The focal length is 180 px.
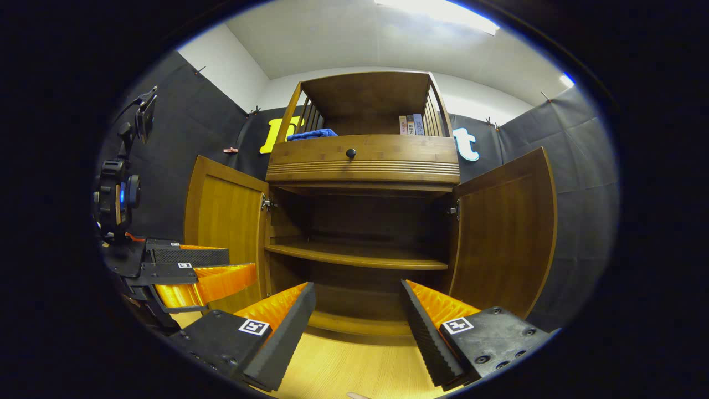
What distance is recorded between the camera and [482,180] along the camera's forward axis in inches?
10.98

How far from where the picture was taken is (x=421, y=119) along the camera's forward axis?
67.8cm

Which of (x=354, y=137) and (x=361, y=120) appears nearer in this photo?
(x=354, y=137)

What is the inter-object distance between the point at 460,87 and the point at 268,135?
1814 millimetres

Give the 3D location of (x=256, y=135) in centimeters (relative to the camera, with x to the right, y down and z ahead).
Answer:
(-71.6, -55.8, 104.6)

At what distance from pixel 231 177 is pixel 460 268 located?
0.563 metres

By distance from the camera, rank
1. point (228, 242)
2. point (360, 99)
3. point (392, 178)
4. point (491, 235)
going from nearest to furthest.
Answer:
1. point (491, 235)
2. point (228, 242)
3. point (392, 178)
4. point (360, 99)

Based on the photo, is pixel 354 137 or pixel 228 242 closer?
pixel 228 242

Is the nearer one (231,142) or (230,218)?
(230,218)

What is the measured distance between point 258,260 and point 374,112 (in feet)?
3.075

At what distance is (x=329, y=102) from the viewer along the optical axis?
79.4 centimetres

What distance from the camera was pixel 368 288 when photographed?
0.760m

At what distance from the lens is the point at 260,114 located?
1085 mm

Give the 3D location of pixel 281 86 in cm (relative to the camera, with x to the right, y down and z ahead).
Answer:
(-82.4, -148.4, 143.5)

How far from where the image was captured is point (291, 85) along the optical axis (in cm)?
140.8

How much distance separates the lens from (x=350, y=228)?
0.799m

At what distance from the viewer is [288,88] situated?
139.3 centimetres

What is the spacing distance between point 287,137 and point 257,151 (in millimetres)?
606

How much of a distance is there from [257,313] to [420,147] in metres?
0.490

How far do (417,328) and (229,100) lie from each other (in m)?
1.486

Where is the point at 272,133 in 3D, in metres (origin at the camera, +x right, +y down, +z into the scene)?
(-0.564, -0.540, 1.028)

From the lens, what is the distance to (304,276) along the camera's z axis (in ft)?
2.440

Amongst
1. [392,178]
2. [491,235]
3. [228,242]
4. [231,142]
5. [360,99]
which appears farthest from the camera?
[231,142]
